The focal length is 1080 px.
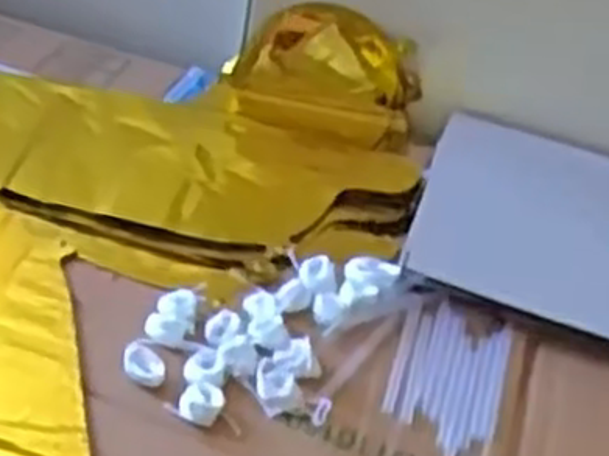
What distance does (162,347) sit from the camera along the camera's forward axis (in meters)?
0.56

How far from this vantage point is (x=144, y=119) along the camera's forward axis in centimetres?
73.4

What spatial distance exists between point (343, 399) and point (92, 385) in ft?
0.42

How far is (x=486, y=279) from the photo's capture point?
65.6 centimetres

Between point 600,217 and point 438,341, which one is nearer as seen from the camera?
point 438,341

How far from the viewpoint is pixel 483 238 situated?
26.85 inches

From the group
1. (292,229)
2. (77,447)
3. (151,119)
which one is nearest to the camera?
(77,447)

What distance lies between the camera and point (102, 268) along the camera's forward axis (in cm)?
61.1

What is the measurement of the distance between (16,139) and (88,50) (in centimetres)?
14.3

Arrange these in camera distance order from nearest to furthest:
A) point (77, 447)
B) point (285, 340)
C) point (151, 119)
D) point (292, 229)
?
1. point (77, 447)
2. point (285, 340)
3. point (292, 229)
4. point (151, 119)

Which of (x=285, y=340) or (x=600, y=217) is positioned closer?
(x=285, y=340)

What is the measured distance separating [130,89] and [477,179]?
0.25 meters

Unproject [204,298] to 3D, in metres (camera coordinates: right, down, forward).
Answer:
(-0.055, 0.038, 0.599)

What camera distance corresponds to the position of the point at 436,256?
658 millimetres

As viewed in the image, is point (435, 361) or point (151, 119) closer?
point (435, 361)

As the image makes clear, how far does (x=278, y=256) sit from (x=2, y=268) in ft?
0.53

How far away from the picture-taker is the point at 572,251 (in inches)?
27.32

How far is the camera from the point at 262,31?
0.78 metres

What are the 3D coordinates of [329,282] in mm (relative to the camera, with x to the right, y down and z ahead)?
(13, 30, 624)

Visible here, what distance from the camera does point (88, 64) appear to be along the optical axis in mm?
789

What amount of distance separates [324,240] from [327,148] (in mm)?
97

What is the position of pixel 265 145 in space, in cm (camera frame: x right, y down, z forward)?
(-2.7, -5.6, 73.4)

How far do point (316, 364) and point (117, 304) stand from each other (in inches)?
4.41
